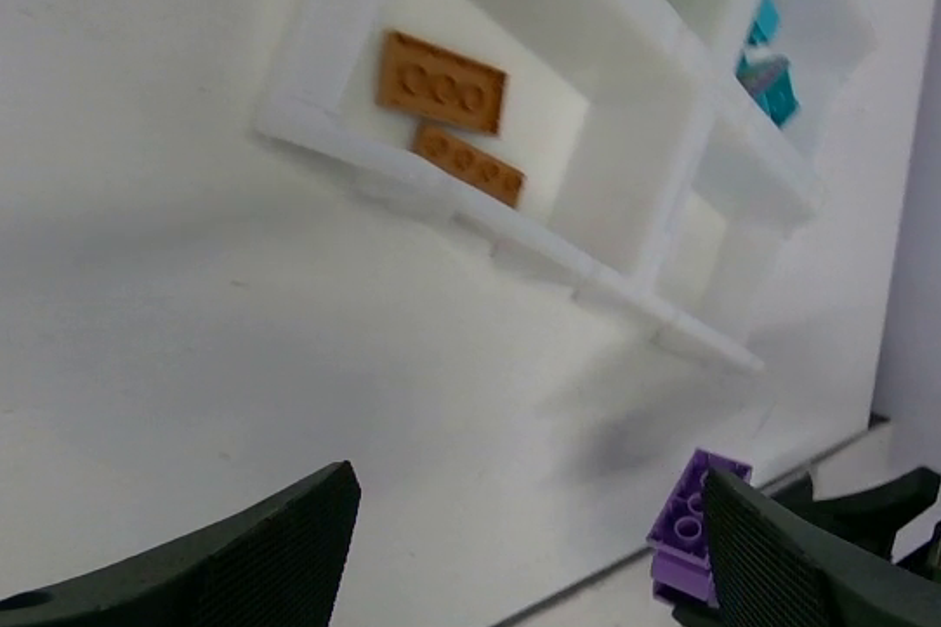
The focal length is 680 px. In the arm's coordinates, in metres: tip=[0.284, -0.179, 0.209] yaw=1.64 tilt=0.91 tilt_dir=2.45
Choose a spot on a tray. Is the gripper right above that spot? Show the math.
Tray: at (521, 244)
Spot straight below the gripper: (238, 338)
Offset right in the image ~ 0.098 m
Offset up in the image ~ 0.040 m
Image right, in the arm's axes = (cos(yaw), sin(yaw)) = (cos(1.64), sin(1.64)) = (-0.069, 0.998)
Image up, in the arm's axes = (-sin(yaw), cos(yaw)) = (-0.998, -0.069)
Move = offset right * image right + offset up * image up = 0.098 * (-0.069, 0.998) + 0.040 * (-0.998, -0.069) = (-0.047, 0.095) m
Target = tip + move = (0.284, -0.179) + (-0.047, 0.095) = (0.237, -0.084) m
Distance to move = sqrt((-0.047)**2 + 0.095**2) = 0.106 m
Lined up (within 0.02 m)? 0.106 >= 0.02, so no
